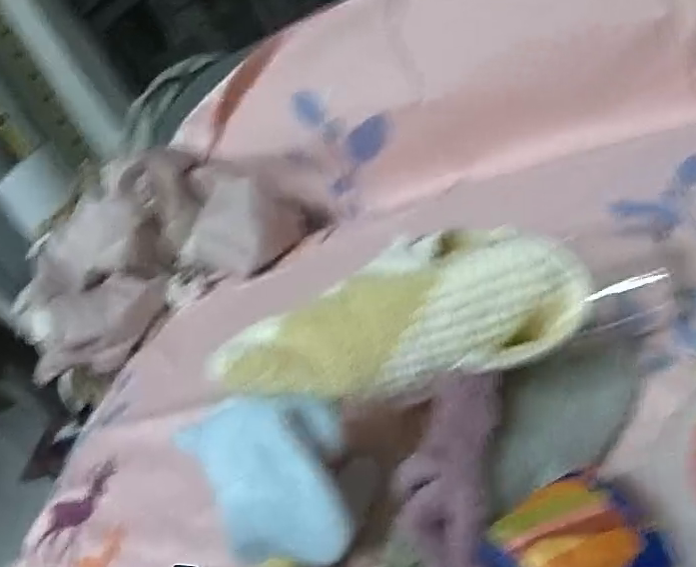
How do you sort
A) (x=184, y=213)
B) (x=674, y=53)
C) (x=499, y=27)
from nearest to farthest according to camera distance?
(x=674, y=53), (x=499, y=27), (x=184, y=213)

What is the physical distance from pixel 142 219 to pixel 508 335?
18.54 inches

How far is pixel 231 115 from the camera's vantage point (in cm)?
65.6

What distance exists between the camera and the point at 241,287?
1.965 feet

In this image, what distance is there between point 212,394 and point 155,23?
1085mm

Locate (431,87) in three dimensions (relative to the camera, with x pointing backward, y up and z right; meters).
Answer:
(-0.555, 0.184, 0.072)

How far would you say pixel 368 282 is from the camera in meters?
0.280

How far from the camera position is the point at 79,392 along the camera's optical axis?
2.377ft

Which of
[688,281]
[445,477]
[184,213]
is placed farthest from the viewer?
[184,213]

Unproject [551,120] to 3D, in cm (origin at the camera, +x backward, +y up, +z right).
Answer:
(-52.0, 15.1, 17.5)

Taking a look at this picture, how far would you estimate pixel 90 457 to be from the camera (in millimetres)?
500

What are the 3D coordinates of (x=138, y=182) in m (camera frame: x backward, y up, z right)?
(-0.605, 0.108, -0.215)

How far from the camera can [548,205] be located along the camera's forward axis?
436 mm

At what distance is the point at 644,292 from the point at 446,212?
9.15 inches

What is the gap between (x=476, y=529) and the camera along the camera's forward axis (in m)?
0.209

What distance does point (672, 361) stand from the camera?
0.266 m

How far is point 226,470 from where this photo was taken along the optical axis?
0.282 meters

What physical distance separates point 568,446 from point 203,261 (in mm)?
465

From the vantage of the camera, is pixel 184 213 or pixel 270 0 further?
pixel 270 0

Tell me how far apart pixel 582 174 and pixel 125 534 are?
429mm

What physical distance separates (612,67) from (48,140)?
3.848 ft

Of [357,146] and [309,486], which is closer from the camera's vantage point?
[309,486]

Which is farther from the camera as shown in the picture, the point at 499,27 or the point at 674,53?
the point at 499,27
